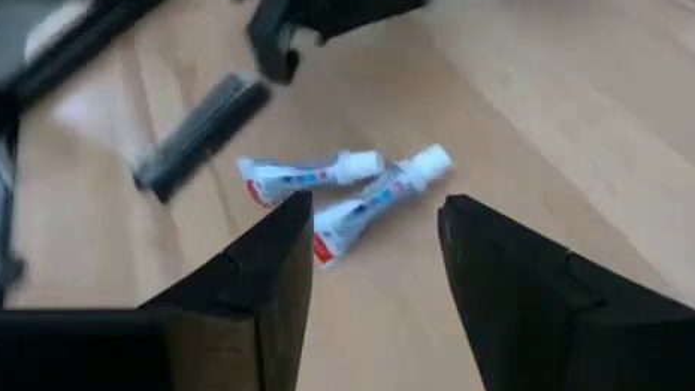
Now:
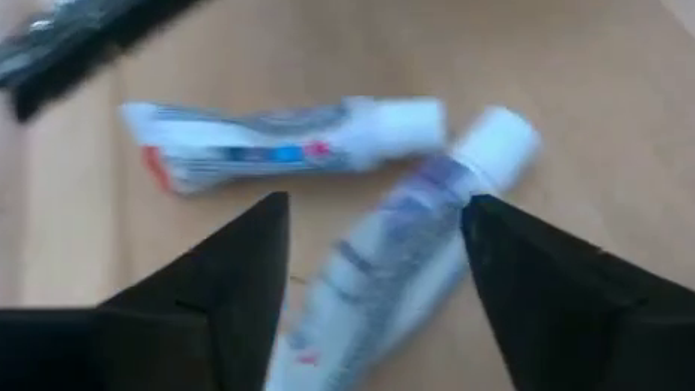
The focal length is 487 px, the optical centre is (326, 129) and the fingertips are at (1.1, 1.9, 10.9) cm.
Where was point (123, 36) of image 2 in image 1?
[211, 144]
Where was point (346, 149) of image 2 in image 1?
[337, 174]
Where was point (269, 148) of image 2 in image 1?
[302, 176]
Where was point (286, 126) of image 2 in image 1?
[310, 166]
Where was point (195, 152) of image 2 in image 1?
[269, 180]
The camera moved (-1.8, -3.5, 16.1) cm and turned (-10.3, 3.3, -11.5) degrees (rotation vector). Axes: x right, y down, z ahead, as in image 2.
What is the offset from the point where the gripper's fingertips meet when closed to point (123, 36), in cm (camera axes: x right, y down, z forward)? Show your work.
In image 1: (211, 144)
Lens distortion: small
Corrected for the turn = (211, 144) rotated by (10.3, -3.3, 11.5) degrees = (187, 29)
Disparity in x = 187 − 123 = 64 px
Pixels from centre = 187 − 326 = -139 px
Depth = (focal length × move right − pixels from centre × move ahead) ÷ disparity = (487 × (-1.8) − (-139) × 16.1) ÷ 64 = (-876.6 − (-2237.9)) ÷ 64 = 1361.3 ÷ 64 = 21.3 cm
Right of the camera = (x − centre x) × depth ÷ focal length = (123 − 326) × 21.3 ÷ 487 = -8.9 cm
Down from the camera = (y − centre y) × depth ÷ focal length = (36 − 129) × 21.3 ÷ 487 = -4.1 cm
From the fingertips = (right, down, depth) − fingertips = (-8.9, -4.1, 21.3) − (1.1, 1.9, 10.9) = (-10.0, -6.0, 10.4) cm
Between the fingers? no
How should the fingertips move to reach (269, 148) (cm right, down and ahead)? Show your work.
In image 1: (302, 176)
Lens distortion: small
Corrected for the turn = (302, 176) rotated by (10.3, -3.3, 11.5) degrees = (274, 80)
Disparity in y = 80 − 148 = -68 px
Pixels from centre = 80 − 129 = -49 px
Depth = (focal length × move down − pixels from centre × move ahead) ÷ disparity = (487 × (-3.5) − (-49) × 16.1) ÷ (-68) = (-1704.5 − (-788.9)) ÷ (-68) = -915.6 ÷ (-68) = 13.5 cm
Right of the camera = (x − centre x) × depth ÷ focal length = (269 − 326) × 13.5 ÷ 487 = -1.6 cm
Down from the camera = (y − centre y) × depth ÷ focal length = (148 − 129) × 13.5 ÷ 487 = 0.5 cm
From the fingertips = (right, down, depth) − fingertips = (-1.6, 0.5, 13.5) − (1.1, 1.9, 10.9) = (-2.7, -1.4, 2.6) cm
Between the fingers? no
